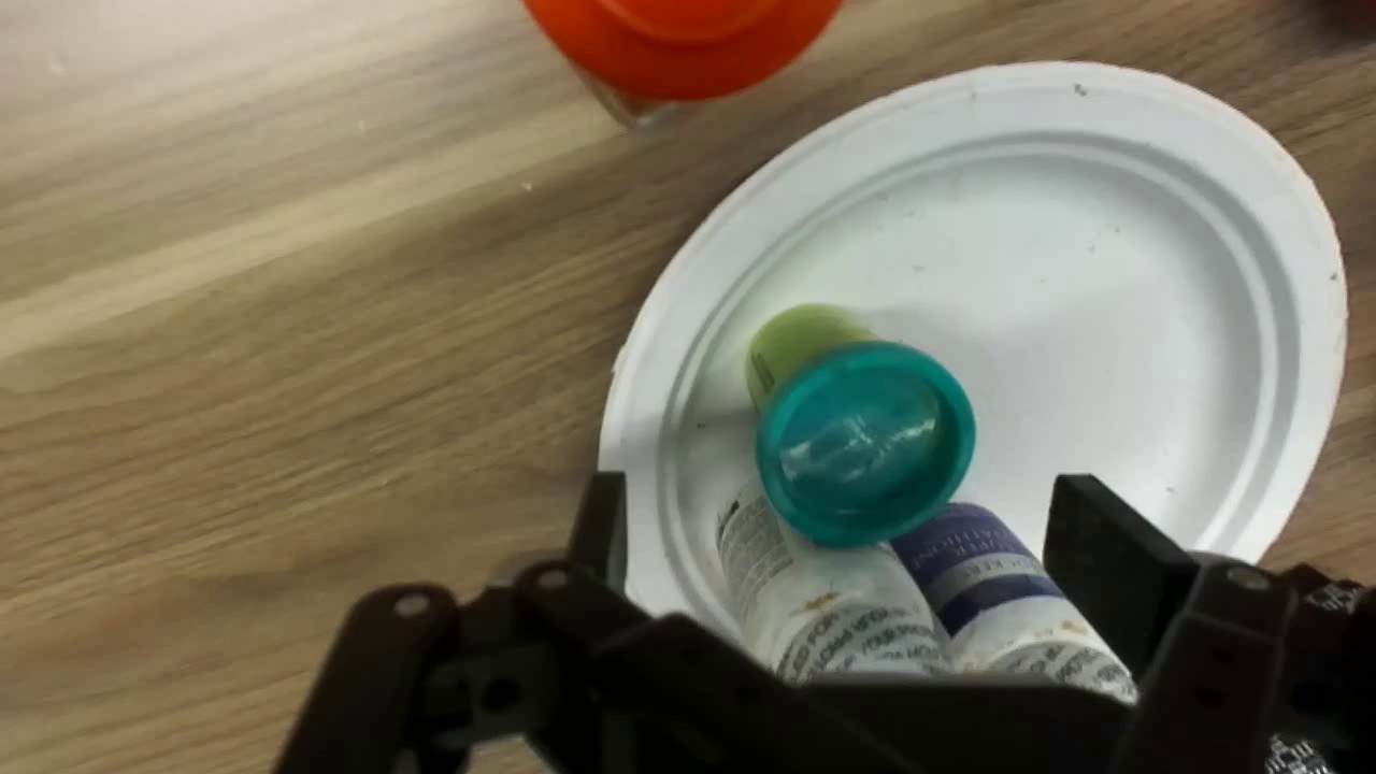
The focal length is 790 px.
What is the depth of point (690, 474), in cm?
23.5
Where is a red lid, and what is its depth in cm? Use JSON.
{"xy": [675, 49], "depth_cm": 9.5}
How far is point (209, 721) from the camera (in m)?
0.259
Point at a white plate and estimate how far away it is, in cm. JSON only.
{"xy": [1068, 229], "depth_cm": 22.0}
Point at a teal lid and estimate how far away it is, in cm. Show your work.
Position in the image: (866, 423)
Endpoints: (771, 502), (959, 384)
Span in pixels = sqrt((959 - 771)^2 + (502 - 384)^2) = 222 px
True span: about 4.9 cm
Distance = focal length * true span / span in pixels = 790 * 4.9 / 222 = 17.4 cm
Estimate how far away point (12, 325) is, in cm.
20.3
